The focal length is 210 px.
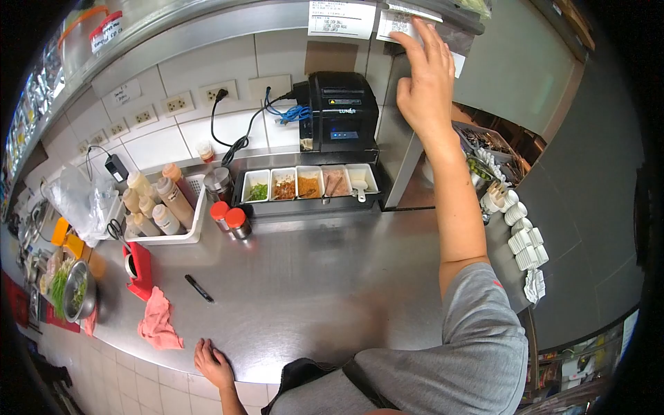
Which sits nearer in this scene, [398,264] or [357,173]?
[398,264]

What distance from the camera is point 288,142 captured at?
0.68 m

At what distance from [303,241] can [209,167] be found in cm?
44.6

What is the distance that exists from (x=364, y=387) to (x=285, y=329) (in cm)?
34.9

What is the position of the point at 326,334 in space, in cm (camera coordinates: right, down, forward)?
(0.2, 32.1, 51.5)

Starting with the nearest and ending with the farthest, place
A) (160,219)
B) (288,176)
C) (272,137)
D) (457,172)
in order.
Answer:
(457,172) < (160,219) < (272,137) < (288,176)

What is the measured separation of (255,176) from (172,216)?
0.33 metres

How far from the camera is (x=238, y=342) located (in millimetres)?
470

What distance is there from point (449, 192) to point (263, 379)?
1.903 ft

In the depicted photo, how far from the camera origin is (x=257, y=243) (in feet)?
2.17

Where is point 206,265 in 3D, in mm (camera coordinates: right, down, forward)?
(-390, 162, 607)

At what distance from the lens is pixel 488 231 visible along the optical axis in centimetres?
80.0

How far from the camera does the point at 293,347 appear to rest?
1.583 feet

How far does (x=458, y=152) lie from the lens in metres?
0.23

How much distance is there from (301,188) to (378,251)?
1.099 ft

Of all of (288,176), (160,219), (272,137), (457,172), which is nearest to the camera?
(457,172)

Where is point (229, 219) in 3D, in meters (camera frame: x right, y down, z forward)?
(-0.297, 0.012, 0.615)

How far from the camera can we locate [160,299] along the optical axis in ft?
1.61

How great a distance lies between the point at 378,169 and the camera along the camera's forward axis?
0.72 m

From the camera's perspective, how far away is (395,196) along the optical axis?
68.6 cm

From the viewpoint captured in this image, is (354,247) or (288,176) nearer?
(354,247)

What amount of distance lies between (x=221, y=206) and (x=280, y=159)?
0.937 ft
